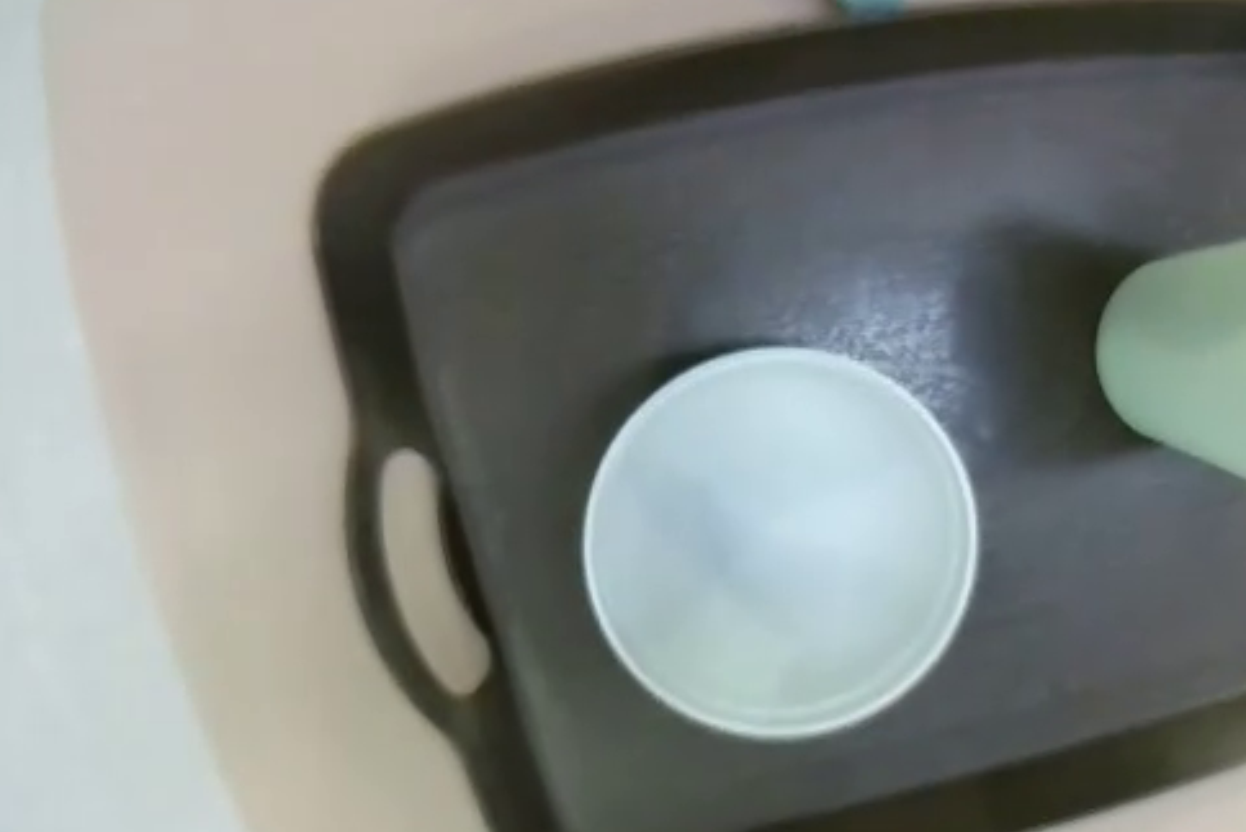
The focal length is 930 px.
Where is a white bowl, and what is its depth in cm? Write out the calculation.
Position in the image: (778, 542)
Endpoints: (583, 544), (976, 544)
Apparent span = 976 − 583 = 393 px
Real span ≈ 12.5 cm
Depth = focal length × real span / apparent span = 930 × 12.5 / 393 = 29.6 cm
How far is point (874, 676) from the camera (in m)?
0.299
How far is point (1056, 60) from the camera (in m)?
0.285
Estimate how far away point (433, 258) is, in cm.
27.6
